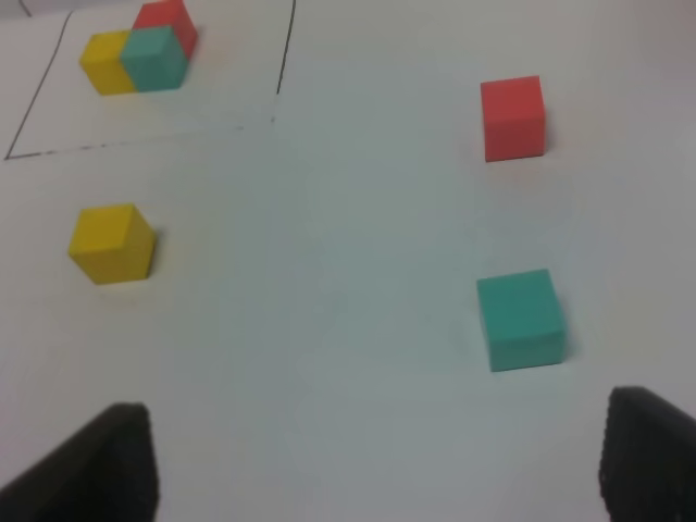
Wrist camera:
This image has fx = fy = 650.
Q: If I'm looking through this camera, how far away is the red cube at (513, 117) (inches)?
A: 17.6
Q: Which way should the end effector shift to line up with the teal cube at (522, 319), left or right?
A: right
Q: What's the sideways correction so the jaws line up with the red cube at (513, 117) (inches)?
A: right by 4.4
